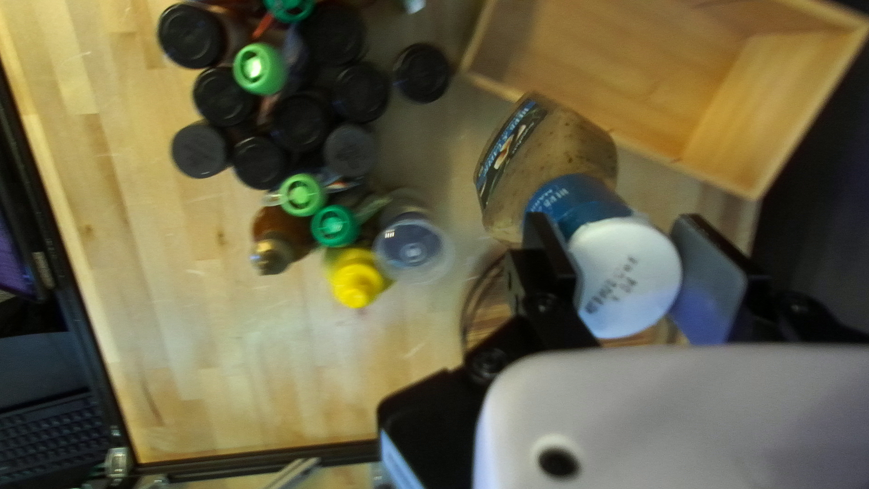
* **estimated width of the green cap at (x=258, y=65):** 0.035 m.
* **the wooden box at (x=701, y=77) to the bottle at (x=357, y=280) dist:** 0.393 m.
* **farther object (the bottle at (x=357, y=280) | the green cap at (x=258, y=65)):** The bottle.
